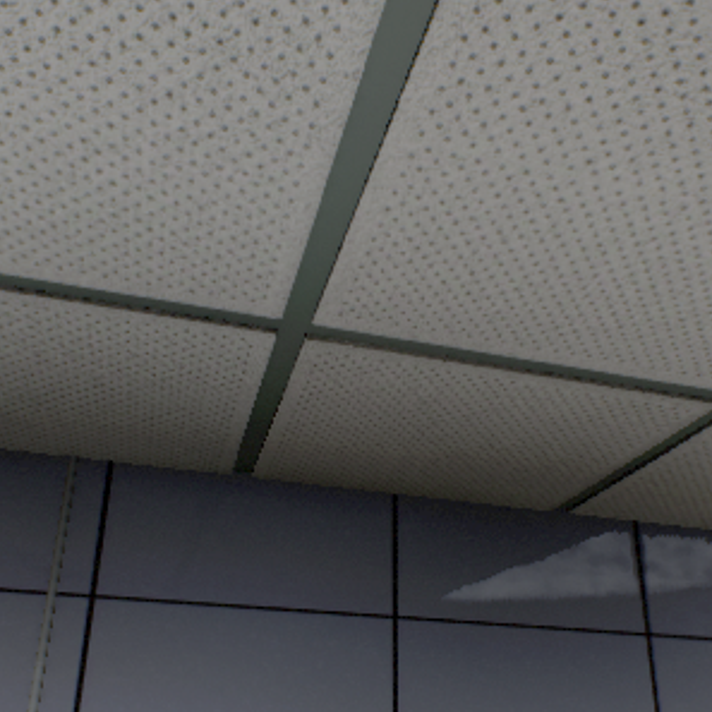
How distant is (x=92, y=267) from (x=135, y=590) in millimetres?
961

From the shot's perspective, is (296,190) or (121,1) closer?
(121,1)

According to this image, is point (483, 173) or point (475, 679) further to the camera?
point (475, 679)

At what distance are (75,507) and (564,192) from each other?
58.0 inches

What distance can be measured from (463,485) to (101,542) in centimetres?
101

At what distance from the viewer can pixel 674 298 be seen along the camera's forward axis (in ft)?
4.55

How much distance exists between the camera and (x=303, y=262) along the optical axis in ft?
4.40

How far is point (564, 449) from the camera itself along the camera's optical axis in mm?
1952

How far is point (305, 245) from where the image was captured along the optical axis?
1282 mm

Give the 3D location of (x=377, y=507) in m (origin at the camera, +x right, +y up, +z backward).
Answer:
(0.06, -0.46, -2.22)

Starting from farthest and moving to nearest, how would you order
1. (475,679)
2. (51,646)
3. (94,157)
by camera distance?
(475,679), (51,646), (94,157)

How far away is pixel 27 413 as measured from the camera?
1831 mm

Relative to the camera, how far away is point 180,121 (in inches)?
42.1

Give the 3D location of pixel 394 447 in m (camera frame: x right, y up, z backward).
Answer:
(0.10, -0.25, -1.96)

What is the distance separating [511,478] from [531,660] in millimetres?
536

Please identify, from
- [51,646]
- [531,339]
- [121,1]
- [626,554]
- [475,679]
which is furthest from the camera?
[626,554]

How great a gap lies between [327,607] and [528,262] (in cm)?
117

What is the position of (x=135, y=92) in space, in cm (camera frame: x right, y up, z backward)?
(-28, 32, -103)

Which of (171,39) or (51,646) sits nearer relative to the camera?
(171,39)

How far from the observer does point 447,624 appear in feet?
6.86

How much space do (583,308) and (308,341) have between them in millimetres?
519

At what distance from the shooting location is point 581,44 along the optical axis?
96cm

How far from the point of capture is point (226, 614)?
76.7 inches
